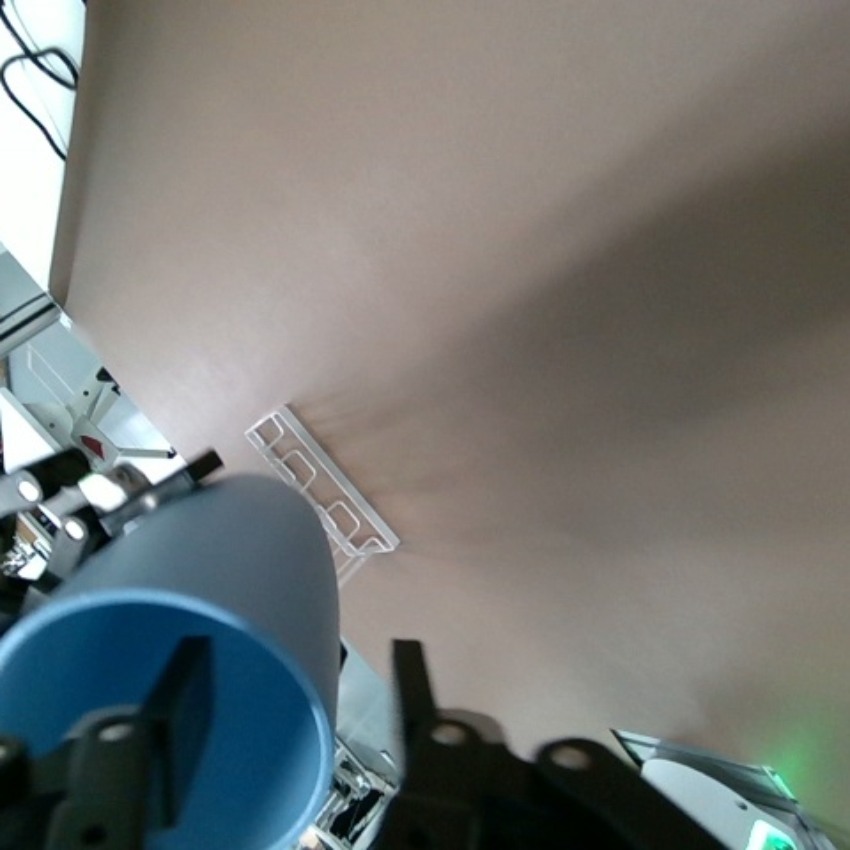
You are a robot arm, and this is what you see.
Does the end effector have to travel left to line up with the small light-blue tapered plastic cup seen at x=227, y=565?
yes
